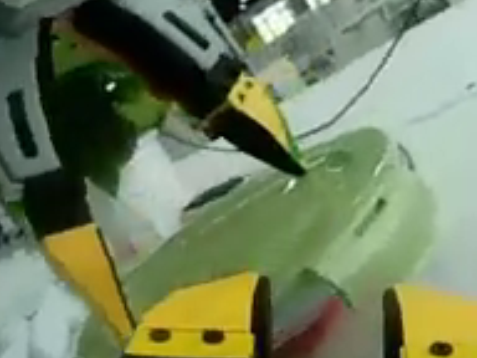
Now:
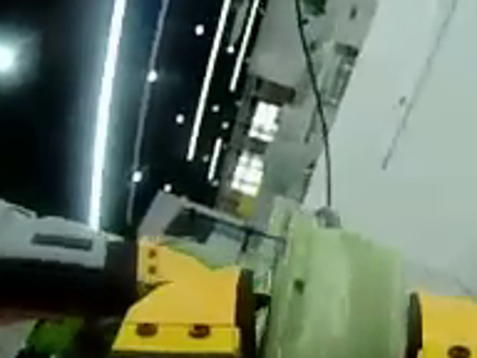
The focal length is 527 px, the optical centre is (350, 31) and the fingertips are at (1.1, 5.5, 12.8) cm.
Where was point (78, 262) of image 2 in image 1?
[189, 54]
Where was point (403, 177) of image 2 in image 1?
[435, 142]
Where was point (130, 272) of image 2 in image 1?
[225, 85]
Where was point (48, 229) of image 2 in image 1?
[180, 12]
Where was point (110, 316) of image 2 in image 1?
[180, 108]
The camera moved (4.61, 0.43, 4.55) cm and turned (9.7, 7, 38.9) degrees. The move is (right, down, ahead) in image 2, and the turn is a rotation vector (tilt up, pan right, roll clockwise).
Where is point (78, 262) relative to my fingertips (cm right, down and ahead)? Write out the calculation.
Match in image 1: (189, 54)
Lens distortion: too large to triangulate
Depth by eye ≈ 17.3 cm
Right of the camera ≈ -10.7 cm
Down from the camera ≈ 9.1 cm
Offset = (right, down, depth) - fingertips = (-10.7, 9.1, 17.3) - (1.1, 5.5, 12.8) = (-11.8, 3.6, 4.5) cm
Would the fingertips close on that exact spot? no
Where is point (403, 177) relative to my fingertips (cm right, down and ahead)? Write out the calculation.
Match in image 1: (435, 142)
Lens distortion: small
Without the rotation = (435, 142) rotated by (-9.7, -7, -38.9) degrees = (458, 169)
Shift in x = 458 - 403 = 55 px
Pixels from centre = 458 - 350 = 108 px
Depth = (focal length * move right - pixels from centre * move ahead) / shift = (527 * 4.61 - 108 * 4.55) / 55 = (2429.47 - 491.4) / 55 = 1938.07 / 55 = 35.2 cm
Right of the camera ≈ 3.7 cm
Down from the camera ≈ 10.1 cm
Offset = (right, down, depth) - fingertips = (3.7, 10.1, 35.2) - (1.1, 5.5, 12.8) = (2.6, 4.6, 22.4) cm
Would the fingertips close on that exact spot? no
